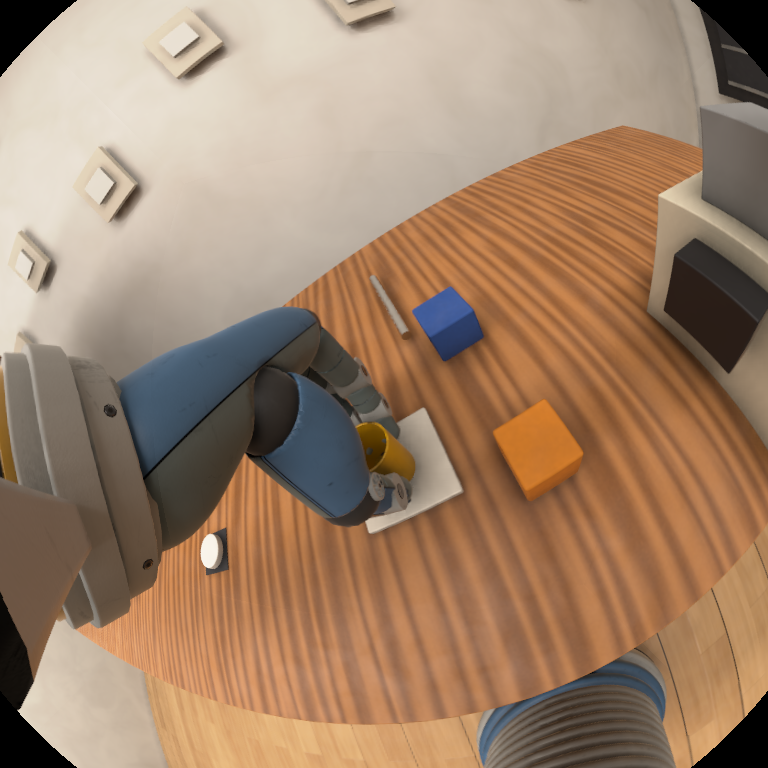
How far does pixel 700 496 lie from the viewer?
126mm

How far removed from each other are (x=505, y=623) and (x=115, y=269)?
1449 millimetres

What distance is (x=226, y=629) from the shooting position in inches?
10.54

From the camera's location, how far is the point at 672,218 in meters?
0.126

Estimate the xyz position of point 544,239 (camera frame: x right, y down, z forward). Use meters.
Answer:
(0.235, -0.212, 0.354)

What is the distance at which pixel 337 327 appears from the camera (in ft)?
1.586

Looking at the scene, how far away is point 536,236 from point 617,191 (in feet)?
0.721

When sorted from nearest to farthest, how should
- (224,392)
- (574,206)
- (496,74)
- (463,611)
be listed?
(224,392)
(463,611)
(574,206)
(496,74)

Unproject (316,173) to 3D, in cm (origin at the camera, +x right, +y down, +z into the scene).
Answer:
(-23.1, -72.1, 81.9)

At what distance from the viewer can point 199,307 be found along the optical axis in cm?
102.4

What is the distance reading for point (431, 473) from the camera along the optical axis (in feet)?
0.861

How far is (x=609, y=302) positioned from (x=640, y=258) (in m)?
0.103

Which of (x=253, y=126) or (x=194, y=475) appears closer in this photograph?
(x=194, y=475)

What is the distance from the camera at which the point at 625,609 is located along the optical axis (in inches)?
4.73

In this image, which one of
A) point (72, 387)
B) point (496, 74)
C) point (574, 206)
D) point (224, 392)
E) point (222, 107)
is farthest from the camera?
point (496, 74)

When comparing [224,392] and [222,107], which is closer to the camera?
[224,392]

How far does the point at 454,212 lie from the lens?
0.513 metres

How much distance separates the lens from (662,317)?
0.202 meters

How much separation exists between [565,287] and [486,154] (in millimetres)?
1003

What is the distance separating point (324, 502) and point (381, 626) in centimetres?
18.1

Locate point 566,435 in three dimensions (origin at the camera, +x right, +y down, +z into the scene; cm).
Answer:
(12.8, 3.6, 17.9)

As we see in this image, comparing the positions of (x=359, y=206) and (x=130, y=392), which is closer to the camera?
(x=130, y=392)

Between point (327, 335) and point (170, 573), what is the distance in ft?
1.877
